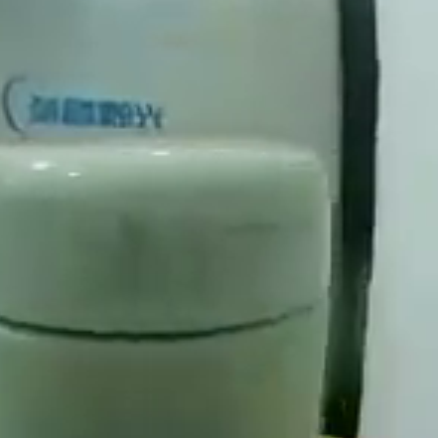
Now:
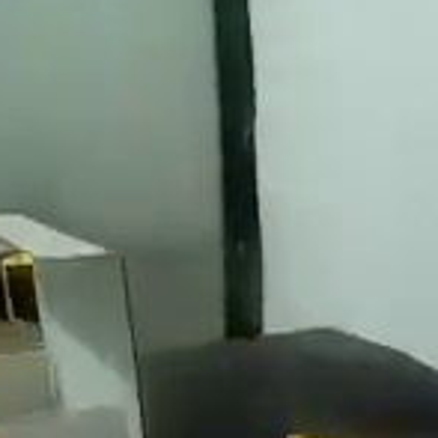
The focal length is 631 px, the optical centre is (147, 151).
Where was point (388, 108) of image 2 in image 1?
out of view
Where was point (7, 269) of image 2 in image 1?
out of view
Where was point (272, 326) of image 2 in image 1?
out of view
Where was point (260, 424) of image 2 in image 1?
out of view
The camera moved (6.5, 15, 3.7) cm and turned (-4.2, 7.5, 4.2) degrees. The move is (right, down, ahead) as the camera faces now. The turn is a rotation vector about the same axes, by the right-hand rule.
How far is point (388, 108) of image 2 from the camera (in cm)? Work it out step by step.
In image 1: out of view, so can't triangulate
Estimated depth ≈ 66.8 cm
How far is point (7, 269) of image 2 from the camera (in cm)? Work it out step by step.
In image 1: out of view, so can't triangulate
Estimated depth ≈ 24.6 cm
